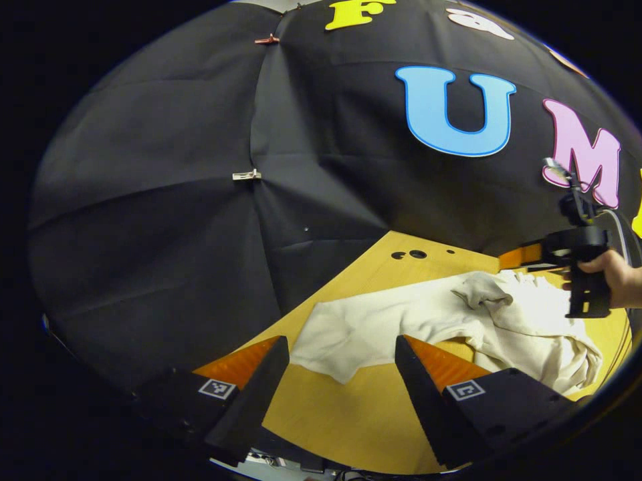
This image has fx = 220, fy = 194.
the cream long-sleeved garment seen at (412,321) or the surface at (392,254) nearer camera: cream long-sleeved garment seen at (412,321)
real distance the surface at (392,254) to the cream long-sleeved garment seen at (412,321) (inches): 11.2
measured depth of the surface at (500,143) (inches): 13.7
